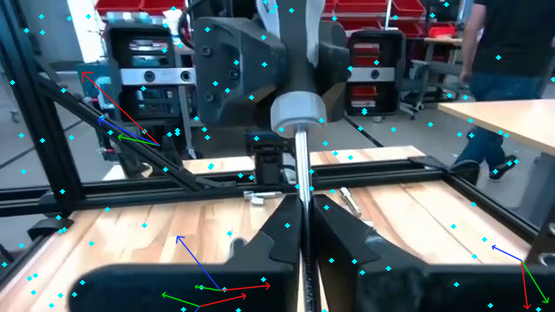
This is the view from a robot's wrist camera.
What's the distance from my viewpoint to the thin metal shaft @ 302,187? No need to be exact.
Approx. 10 centimeters.

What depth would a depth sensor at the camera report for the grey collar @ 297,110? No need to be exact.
Approx. 10 centimeters.

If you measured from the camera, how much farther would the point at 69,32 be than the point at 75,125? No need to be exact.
Approx. 69 centimeters.

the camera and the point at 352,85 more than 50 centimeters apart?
Nope.

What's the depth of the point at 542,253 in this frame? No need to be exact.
Approx. 30 centimeters.

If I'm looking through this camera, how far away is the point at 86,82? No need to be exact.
Approx. 205 centimeters.

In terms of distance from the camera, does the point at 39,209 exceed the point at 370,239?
Yep.

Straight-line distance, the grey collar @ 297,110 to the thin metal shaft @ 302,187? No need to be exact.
Approx. 3 centimeters.

